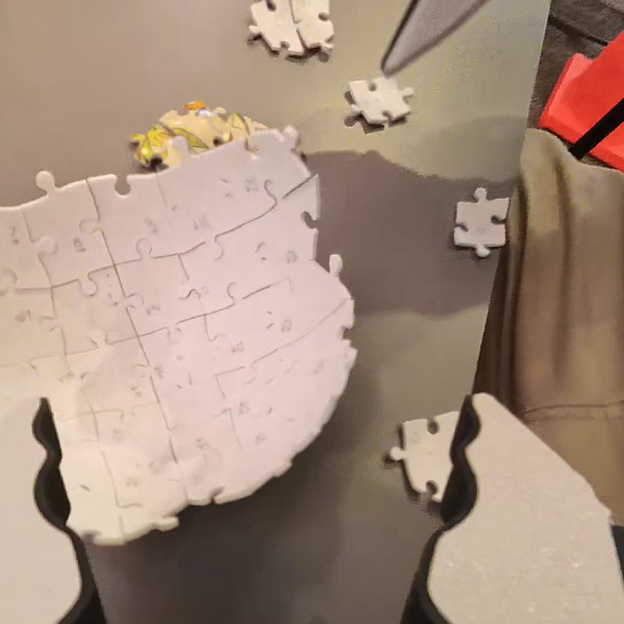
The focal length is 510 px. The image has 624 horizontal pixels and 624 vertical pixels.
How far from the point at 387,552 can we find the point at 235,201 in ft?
0.450

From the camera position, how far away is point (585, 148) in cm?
100.0

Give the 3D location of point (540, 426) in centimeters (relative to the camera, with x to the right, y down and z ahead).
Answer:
(11.0, 5.9, 25.5)

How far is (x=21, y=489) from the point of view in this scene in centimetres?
8.0

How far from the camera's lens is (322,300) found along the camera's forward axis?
0.533ft

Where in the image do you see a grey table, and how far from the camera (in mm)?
[56, 39], 267 mm

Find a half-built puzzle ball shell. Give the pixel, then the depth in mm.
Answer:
(109, 339), 169 mm

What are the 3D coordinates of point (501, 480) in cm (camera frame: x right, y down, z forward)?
(3.4, 3.2, 9.2)

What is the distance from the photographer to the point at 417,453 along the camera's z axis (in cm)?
20.4

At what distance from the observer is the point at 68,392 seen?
0.162 m

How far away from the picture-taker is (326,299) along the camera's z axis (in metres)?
0.163

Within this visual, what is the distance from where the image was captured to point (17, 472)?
84 millimetres

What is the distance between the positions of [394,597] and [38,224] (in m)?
0.176

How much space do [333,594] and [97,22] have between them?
0.289m

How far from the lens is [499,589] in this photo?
0.068m

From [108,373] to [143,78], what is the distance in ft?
0.542
